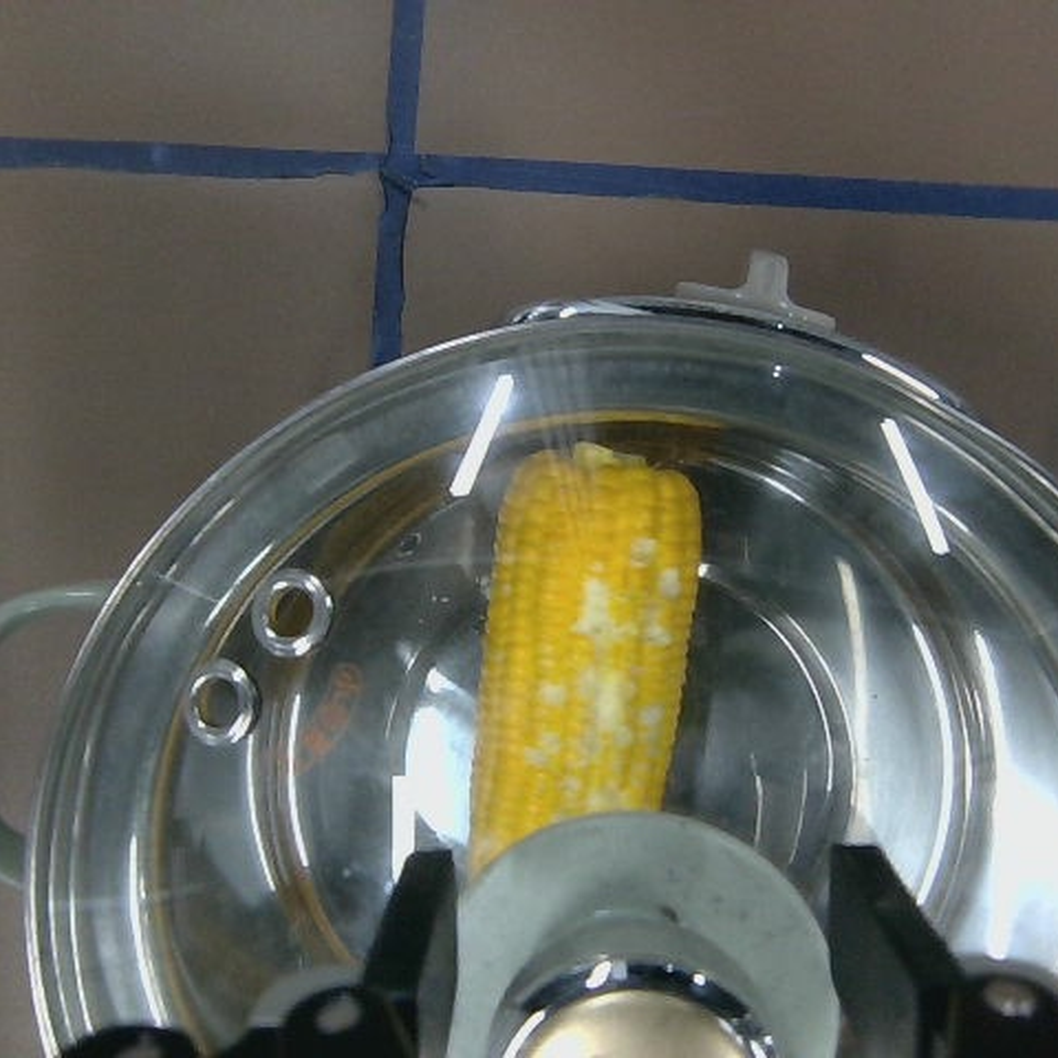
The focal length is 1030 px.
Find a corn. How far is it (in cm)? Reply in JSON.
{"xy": [600, 527], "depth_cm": 23.5}
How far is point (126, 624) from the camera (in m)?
0.210
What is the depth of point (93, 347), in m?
0.339
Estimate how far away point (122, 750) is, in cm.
21.6
